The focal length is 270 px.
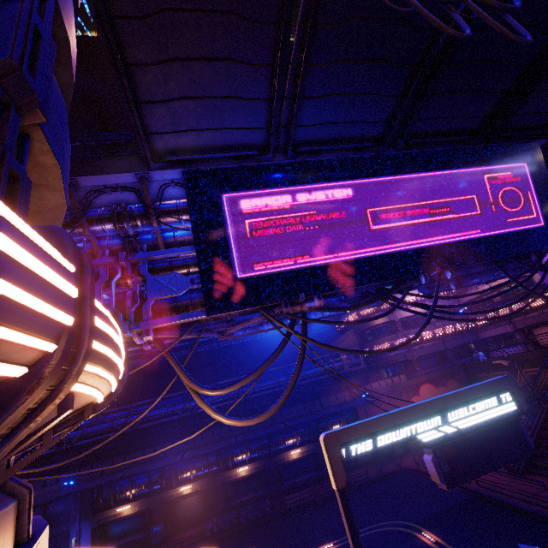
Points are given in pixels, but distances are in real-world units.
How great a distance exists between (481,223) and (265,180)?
26.7 ft

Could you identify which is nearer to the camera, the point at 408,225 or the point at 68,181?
the point at 68,181

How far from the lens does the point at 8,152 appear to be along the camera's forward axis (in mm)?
2035

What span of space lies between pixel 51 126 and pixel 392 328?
35.6m

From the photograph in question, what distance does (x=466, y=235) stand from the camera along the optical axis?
9875 millimetres

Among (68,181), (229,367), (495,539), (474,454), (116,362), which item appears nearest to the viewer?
(116,362)

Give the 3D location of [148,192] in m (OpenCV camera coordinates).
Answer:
(-3.81, -2.48, 8.31)

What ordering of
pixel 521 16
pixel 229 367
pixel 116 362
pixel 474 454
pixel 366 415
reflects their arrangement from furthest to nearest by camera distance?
pixel 229 367 → pixel 366 415 → pixel 521 16 → pixel 474 454 → pixel 116 362

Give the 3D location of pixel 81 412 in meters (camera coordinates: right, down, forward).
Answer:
(-2.07, 1.49, 2.96)

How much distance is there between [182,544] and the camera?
803 inches

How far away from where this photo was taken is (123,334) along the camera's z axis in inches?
283

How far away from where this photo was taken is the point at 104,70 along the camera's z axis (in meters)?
53.8

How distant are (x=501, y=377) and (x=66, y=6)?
12.3 metres

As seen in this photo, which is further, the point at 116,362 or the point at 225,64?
the point at 225,64

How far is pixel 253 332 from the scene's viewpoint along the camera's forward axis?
10430 millimetres

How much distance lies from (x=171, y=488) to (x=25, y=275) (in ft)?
100

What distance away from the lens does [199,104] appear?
7332 mm

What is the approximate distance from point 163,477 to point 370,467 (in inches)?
736

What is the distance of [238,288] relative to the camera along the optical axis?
314 inches

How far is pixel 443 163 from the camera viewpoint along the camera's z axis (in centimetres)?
1010

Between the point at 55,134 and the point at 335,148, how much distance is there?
8.16 metres

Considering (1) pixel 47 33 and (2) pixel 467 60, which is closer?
(1) pixel 47 33

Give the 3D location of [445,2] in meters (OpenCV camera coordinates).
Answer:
(3.19, -5.05, 5.09)
